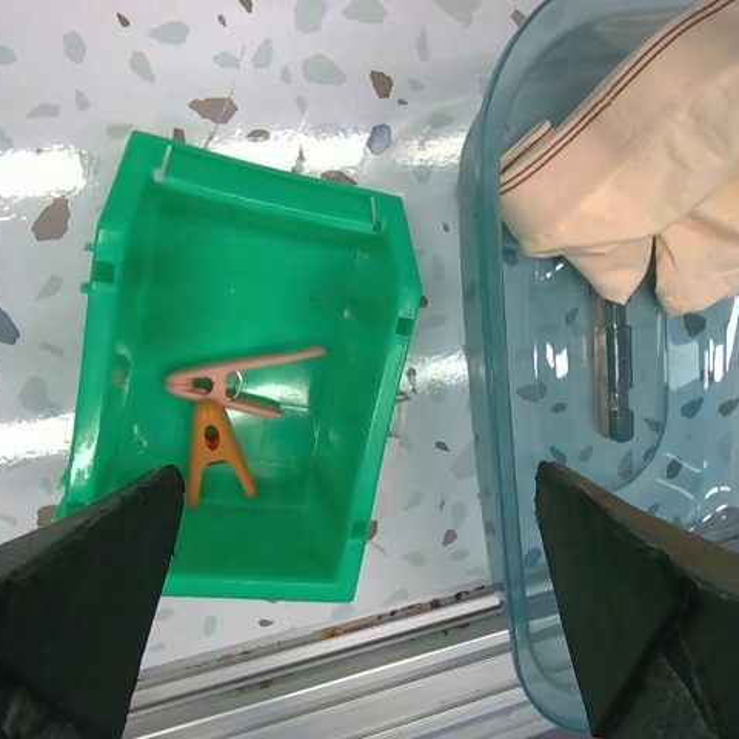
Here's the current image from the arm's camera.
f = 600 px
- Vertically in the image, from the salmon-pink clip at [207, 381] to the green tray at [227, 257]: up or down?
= up
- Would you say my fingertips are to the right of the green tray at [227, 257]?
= Yes.
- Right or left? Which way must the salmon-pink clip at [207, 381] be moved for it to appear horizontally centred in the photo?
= right
